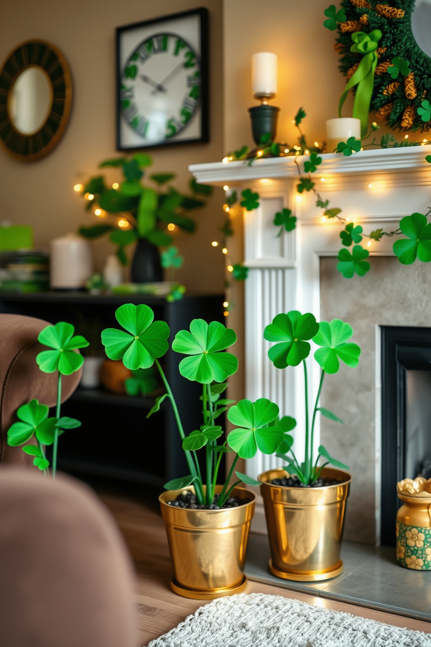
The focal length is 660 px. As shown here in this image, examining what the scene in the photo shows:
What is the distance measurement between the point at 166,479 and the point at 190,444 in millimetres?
845

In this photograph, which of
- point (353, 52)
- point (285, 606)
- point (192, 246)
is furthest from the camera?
point (192, 246)

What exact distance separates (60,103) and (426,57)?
196 cm

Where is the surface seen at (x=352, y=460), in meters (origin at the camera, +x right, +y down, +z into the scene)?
(0.46, 0.46, 2.21)

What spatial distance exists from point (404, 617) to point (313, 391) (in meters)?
0.76

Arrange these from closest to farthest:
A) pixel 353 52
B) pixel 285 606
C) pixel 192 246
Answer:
1. pixel 285 606
2. pixel 353 52
3. pixel 192 246

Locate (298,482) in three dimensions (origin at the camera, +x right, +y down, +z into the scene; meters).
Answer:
(0.25, 0.48, 2.00)

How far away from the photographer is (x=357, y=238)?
81.0 inches

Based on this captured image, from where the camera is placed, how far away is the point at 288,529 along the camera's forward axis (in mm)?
1904

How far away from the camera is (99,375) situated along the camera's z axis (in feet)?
9.43

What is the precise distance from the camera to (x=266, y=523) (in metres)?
2.21

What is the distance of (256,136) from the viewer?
2.22 metres

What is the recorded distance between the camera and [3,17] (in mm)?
3500

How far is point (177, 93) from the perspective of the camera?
9.50 feet

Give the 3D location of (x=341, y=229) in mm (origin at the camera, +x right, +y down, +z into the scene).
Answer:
(412, -308, 2150)

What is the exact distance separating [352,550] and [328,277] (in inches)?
35.5

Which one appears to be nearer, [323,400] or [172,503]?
[172,503]

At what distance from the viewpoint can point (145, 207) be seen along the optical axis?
8.80 feet

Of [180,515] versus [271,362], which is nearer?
[180,515]

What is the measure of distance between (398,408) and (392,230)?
58 centimetres

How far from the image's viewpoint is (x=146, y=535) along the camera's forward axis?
2.32m

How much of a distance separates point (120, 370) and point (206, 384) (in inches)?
38.4

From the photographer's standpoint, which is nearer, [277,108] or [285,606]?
[285,606]
